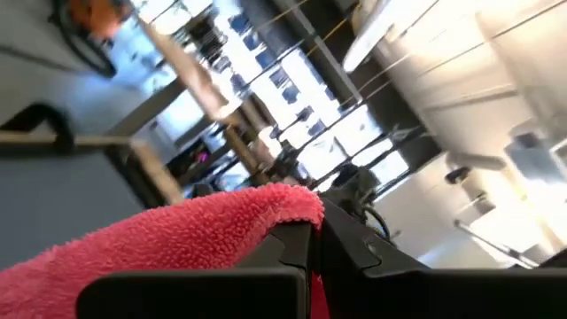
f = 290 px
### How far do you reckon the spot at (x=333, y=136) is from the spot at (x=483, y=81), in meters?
1.820 m.

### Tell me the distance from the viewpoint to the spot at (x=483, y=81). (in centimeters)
277.7 cm.

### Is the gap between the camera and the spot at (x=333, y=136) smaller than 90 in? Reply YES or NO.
NO.

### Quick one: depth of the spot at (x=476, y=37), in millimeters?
2489 mm.

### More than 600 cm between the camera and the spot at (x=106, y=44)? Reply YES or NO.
NO.

